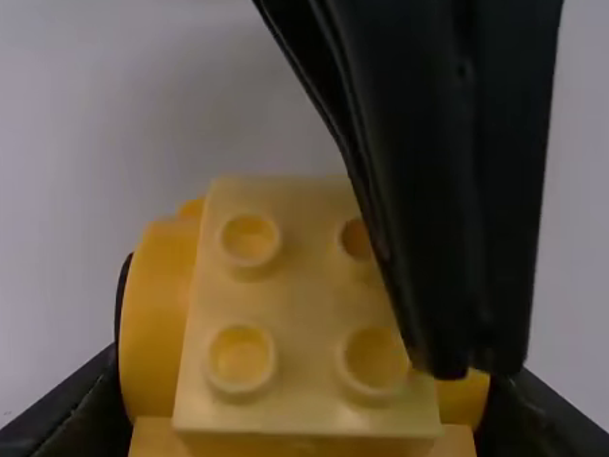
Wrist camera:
jaw tip to the pale yellow block at x=299, y=320 distance: 0.03 m
